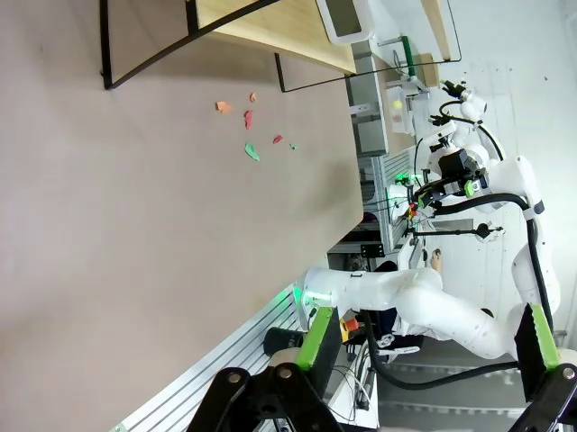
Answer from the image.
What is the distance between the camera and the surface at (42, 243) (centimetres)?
24.8
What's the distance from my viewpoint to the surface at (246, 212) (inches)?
24.1
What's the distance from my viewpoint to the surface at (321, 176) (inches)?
32.7
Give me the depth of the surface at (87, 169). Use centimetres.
30.4
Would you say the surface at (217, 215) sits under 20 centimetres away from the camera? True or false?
False
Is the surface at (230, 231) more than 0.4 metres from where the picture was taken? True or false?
True
